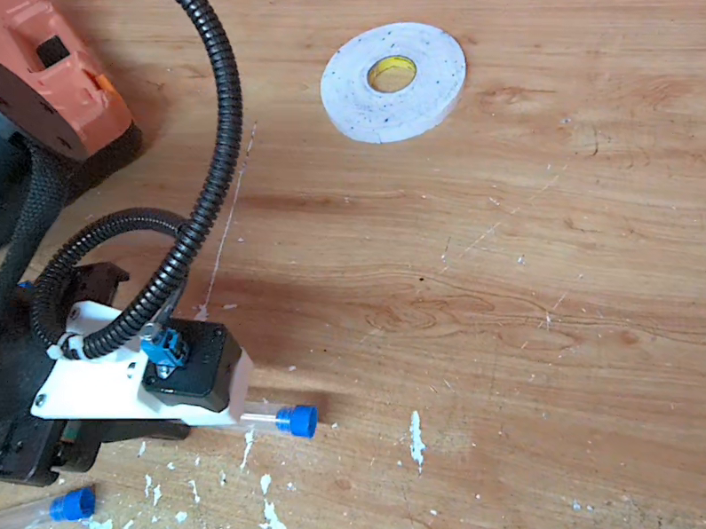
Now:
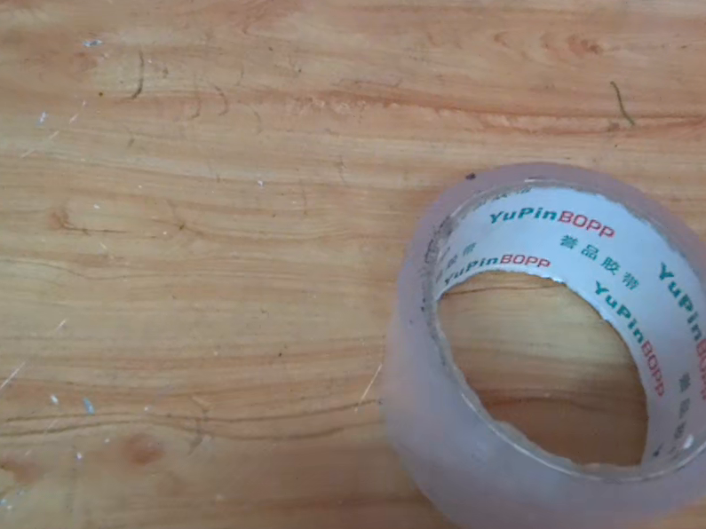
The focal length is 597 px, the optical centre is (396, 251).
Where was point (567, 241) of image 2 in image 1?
out of view
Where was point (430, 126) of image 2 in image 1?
out of view
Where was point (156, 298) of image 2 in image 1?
[624, 268]
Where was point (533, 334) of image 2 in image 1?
out of view
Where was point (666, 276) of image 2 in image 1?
out of view
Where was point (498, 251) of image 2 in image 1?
out of view
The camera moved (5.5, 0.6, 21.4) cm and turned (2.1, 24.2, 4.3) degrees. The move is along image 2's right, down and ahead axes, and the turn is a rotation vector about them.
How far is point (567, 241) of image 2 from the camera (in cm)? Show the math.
Match in image 1: out of view, so can't triangulate
Depth by eye ≈ 19.3 cm
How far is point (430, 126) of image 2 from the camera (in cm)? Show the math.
Match in image 1: out of view, so can't triangulate
Depth by eye ≈ 25.2 cm
